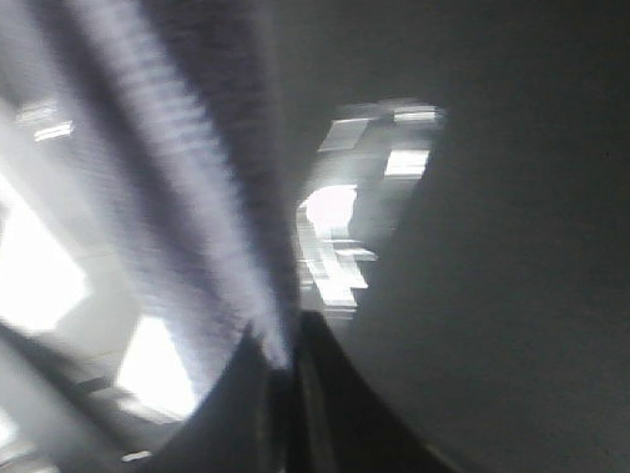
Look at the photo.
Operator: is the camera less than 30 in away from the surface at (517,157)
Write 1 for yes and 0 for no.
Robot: 1
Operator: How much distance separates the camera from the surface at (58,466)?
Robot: 20.3 in
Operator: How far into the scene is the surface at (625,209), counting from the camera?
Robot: 10.3 in
